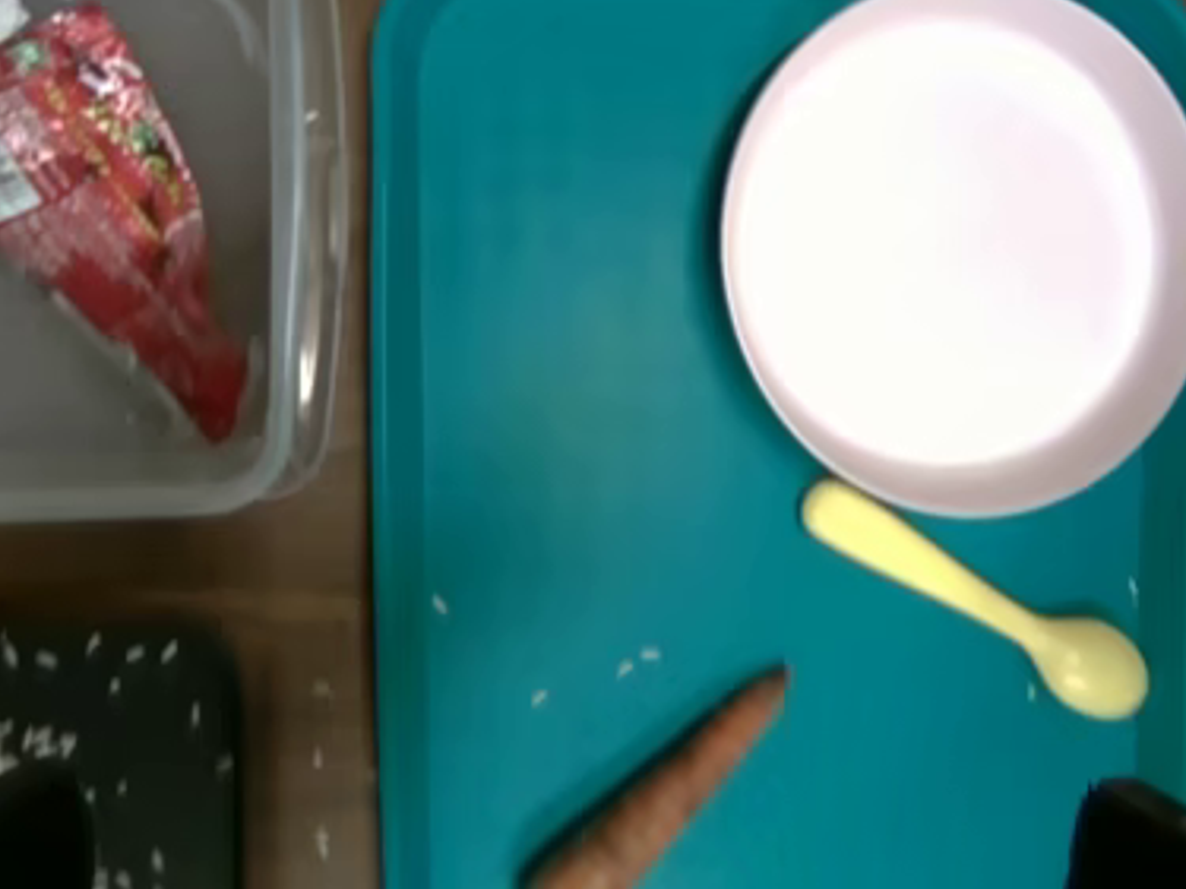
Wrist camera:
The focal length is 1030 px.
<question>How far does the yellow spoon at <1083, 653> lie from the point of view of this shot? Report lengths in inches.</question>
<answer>15.0 inches</answer>
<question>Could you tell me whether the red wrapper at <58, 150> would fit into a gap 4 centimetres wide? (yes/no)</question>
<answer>no</answer>
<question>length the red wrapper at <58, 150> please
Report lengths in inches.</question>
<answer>4.9 inches</answer>
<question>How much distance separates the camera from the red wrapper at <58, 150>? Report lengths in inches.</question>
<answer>12.1 inches</answer>
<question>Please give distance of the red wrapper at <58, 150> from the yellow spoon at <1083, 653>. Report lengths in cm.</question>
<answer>38.9 centimetres</answer>
